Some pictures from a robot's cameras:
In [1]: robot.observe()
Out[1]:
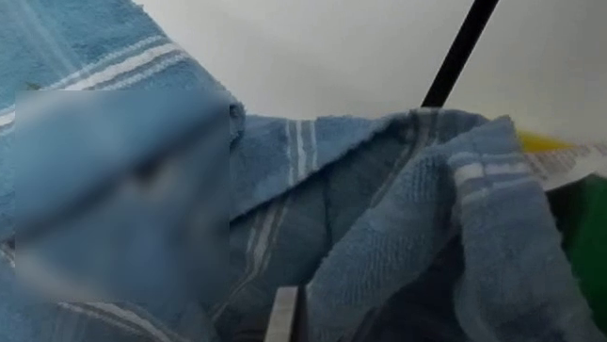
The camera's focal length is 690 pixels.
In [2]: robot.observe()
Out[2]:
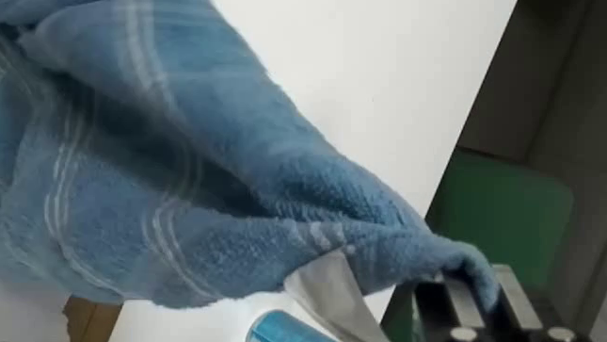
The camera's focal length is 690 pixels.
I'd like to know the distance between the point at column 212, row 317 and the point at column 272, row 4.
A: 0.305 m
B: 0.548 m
A
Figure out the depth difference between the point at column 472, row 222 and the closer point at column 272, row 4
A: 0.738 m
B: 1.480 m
A
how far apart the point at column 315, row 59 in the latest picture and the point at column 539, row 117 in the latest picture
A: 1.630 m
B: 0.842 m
A
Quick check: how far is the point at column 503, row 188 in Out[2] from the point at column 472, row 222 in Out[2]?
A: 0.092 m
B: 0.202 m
A
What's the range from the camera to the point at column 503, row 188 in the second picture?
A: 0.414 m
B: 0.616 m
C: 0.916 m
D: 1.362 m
D
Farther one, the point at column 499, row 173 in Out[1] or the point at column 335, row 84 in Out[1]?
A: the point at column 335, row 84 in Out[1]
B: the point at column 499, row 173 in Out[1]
A
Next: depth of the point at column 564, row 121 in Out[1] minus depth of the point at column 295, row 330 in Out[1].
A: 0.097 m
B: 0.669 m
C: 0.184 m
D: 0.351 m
C
